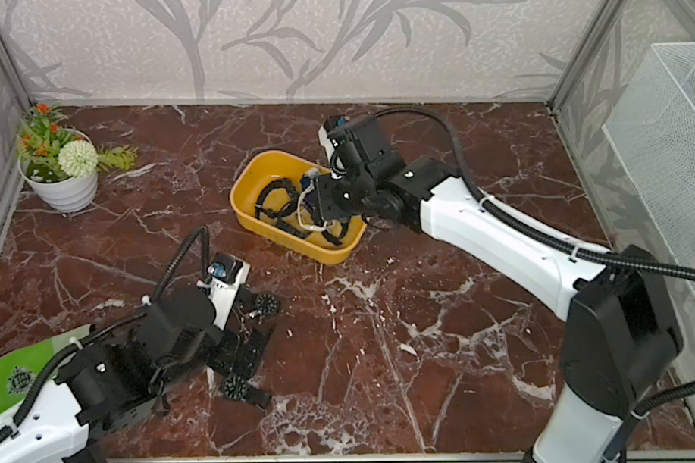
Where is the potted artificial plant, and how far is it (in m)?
(60, 165), 0.940 m
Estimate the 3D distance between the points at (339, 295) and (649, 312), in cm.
52.1
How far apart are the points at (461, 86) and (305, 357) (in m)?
0.711
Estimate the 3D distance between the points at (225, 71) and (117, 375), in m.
0.761
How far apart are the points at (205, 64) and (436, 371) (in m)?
0.741
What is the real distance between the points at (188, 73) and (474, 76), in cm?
63.1
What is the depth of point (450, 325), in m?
0.914
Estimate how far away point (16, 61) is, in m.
1.169
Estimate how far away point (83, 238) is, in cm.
102.2
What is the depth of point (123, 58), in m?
1.183
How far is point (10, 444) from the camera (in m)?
0.492
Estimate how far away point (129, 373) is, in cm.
59.6
